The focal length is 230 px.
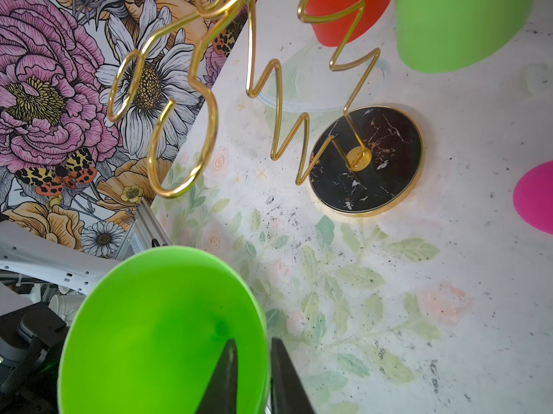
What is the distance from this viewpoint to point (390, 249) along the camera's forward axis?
32.4 cm

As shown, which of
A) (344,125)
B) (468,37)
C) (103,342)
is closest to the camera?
(103,342)

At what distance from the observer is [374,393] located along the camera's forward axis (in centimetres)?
29.3

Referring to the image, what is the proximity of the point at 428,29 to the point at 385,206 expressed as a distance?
187mm

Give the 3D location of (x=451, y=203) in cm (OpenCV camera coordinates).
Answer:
(20.9, -0.3, 30.5)

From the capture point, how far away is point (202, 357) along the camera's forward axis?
12.5cm

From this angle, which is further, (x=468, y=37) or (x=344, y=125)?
(x=344, y=125)

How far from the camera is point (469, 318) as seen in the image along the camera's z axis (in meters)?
0.27

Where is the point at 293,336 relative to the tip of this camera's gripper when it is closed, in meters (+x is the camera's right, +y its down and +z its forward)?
(0.036, 0.136, 0.270)

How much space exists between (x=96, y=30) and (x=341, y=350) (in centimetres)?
72.4

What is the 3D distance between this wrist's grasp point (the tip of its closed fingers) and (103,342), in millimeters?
66

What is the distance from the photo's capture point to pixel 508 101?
304mm

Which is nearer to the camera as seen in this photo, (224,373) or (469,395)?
(224,373)

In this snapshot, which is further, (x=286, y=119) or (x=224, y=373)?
(x=286, y=119)

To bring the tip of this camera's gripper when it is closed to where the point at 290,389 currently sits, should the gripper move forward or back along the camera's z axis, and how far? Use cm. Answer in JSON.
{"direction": "back", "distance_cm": 2.6}

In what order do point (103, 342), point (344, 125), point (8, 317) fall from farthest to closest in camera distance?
point (344, 125)
point (8, 317)
point (103, 342)

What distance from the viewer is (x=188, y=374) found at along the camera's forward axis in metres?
0.12

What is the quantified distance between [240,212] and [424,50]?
358 millimetres

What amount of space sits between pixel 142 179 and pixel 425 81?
699 mm

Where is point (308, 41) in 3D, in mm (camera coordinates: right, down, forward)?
(61, -309, 488)

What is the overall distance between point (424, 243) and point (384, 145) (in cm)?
13.1

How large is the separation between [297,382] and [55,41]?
26.67 inches

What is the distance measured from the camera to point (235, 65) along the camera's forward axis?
0.60m

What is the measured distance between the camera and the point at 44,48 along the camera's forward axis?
427mm

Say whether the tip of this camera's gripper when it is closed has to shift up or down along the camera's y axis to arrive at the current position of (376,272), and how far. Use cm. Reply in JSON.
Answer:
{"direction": "down", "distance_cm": 2.8}

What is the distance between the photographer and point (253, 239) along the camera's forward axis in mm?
444

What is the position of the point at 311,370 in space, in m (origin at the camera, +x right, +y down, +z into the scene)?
(0.050, 0.224, 0.335)
